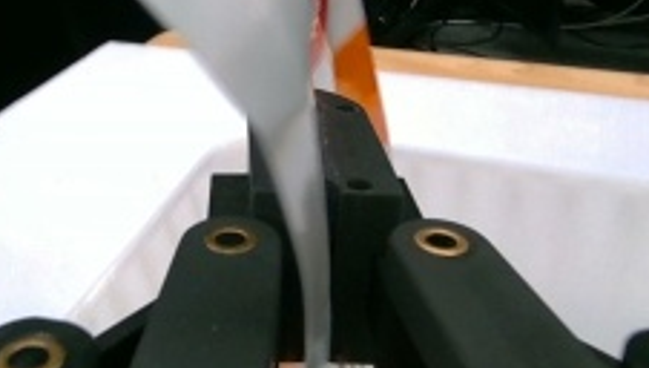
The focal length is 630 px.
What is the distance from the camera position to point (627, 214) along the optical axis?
0.18 metres

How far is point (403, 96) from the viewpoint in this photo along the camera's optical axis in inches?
15.81

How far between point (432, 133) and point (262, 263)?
1.004 ft

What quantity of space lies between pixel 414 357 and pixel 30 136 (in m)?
0.41

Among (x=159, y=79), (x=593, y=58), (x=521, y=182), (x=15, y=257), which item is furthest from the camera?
(x=593, y=58)

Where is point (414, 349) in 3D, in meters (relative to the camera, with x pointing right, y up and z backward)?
(0.010, -0.018, -0.075)

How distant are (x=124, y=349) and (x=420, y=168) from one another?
145mm

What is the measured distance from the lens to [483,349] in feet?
0.20

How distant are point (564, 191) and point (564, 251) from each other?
0.02 metres

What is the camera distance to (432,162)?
0.20 metres

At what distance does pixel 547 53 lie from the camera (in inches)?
71.30

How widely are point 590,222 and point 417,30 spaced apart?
176.6cm

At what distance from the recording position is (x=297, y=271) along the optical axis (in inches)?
3.19

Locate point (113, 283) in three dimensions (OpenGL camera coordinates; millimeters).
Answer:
(-59, -28, -173)

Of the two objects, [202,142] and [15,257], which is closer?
[15,257]

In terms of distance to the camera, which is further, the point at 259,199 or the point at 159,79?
the point at 159,79

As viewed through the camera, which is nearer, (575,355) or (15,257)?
(575,355)

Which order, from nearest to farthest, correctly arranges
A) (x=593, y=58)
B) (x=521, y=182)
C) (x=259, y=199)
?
(x=259, y=199) < (x=521, y=182) < (x=593, y=58)

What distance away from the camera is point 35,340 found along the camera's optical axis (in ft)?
0.19

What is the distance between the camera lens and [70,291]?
0.966 feet

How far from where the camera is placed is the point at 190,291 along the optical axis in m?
0.07

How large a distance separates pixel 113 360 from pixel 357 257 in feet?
0.11

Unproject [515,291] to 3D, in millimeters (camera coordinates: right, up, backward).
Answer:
(19, -11, -69)
